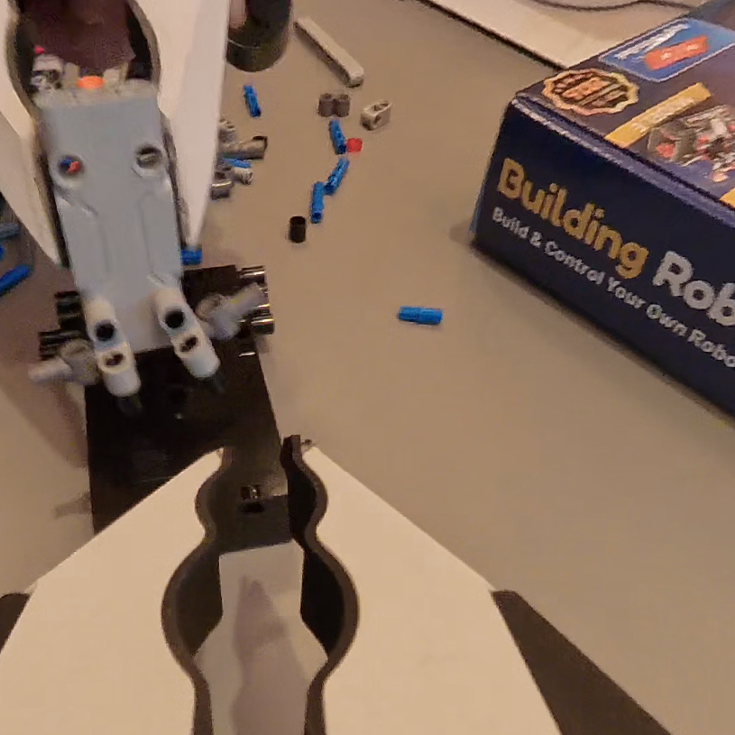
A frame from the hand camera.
Give me the depth of pixel (64, 444).
1) 55.5 cm
2) 36.1 cm
3) 23.4 cm
4) 15.2 cm
3

depth check: pixel (670, 709) beyond pixel (546, 685)?
1) No
2) Yes
2

Measure the straight-line distance from pixel (64, 444) to pixel (257, 410).
1) 4.4 cm
2) 7.3 cm
2

What's the camera depth reading for pixel (257, 410)?
1) 32.8 cm
2) 21.7 cm
2

